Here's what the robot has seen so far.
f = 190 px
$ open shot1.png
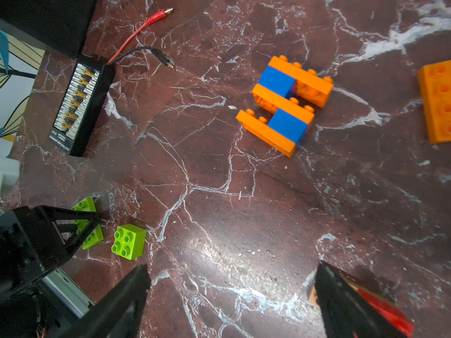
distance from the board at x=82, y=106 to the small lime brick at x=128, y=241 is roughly 211 mm
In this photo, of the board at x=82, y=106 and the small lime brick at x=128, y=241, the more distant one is the board.
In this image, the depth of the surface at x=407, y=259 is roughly 161 mm.
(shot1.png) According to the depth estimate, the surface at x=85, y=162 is 311 mm from the camera.
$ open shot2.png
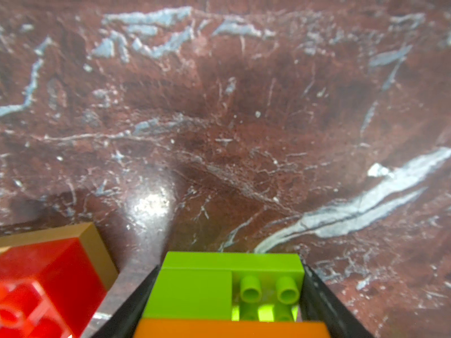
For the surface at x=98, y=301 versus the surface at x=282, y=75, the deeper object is the surface at x=98, y=301.
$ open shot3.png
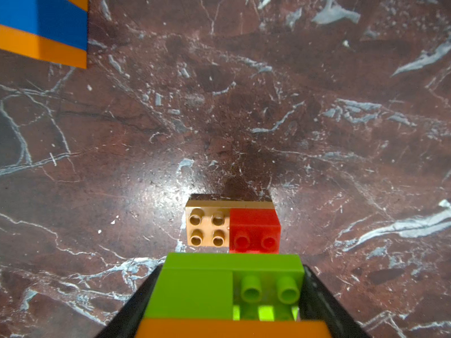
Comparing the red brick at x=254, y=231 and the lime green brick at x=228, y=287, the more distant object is the red brick.
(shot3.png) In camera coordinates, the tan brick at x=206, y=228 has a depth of 140 mm.
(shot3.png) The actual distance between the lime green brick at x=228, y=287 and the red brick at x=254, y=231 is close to 43 mm.
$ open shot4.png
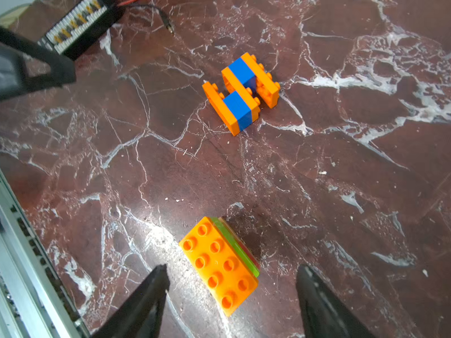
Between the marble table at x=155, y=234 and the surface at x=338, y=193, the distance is 219 mm.
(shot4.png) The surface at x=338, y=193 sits 207 mm from the camera.
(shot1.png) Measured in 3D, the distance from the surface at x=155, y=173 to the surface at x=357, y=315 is 246 mm.
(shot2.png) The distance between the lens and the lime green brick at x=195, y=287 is 77 mm.
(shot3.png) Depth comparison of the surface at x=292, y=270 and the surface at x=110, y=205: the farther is the surface at x=110, y=205.
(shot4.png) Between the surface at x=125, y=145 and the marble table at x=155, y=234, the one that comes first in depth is the marble table at x=155, y=234.
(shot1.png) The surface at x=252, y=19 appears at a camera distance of 231 mm.
